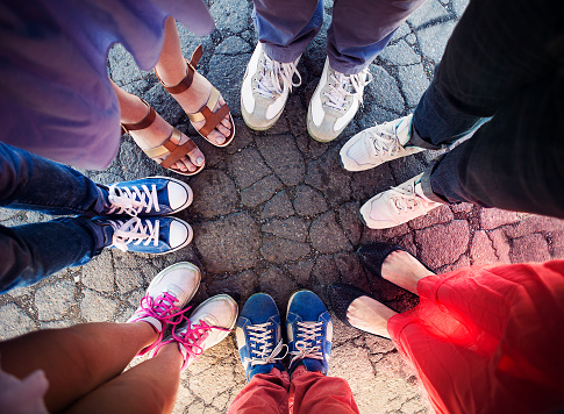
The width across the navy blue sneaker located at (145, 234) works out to 8.7cm.
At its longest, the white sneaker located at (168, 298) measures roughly 26.3cm.
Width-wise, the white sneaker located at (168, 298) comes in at 10.8cm.
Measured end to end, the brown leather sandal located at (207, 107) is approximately 23.8cm.
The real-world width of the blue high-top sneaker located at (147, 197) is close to 9.5cm.
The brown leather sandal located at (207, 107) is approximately 9.9cm in width.
